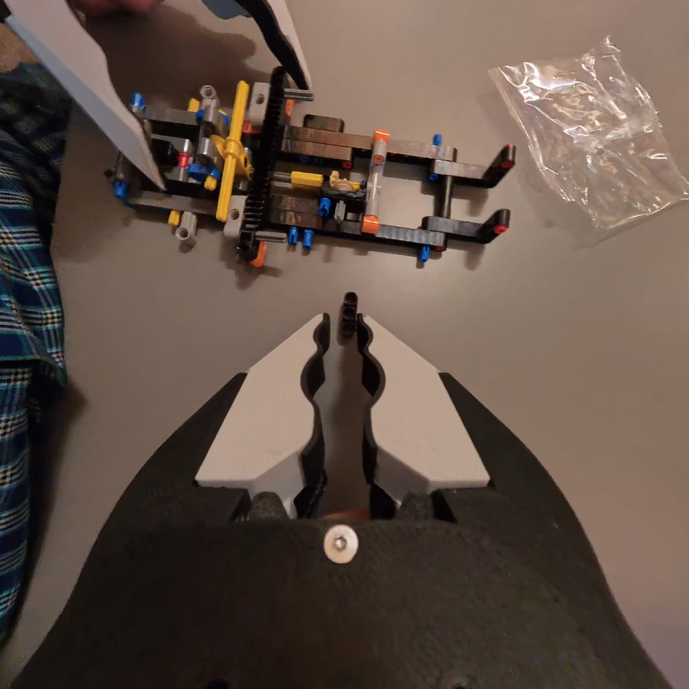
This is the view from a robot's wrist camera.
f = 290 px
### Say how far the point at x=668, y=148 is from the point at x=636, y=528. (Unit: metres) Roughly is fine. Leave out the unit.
0.22

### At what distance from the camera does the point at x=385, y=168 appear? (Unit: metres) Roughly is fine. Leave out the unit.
0.17

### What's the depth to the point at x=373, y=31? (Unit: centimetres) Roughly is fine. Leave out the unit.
18

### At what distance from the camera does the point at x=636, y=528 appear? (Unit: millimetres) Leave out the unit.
145

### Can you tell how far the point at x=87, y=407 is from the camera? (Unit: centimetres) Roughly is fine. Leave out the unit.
15

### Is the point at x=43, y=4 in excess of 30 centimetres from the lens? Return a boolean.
false

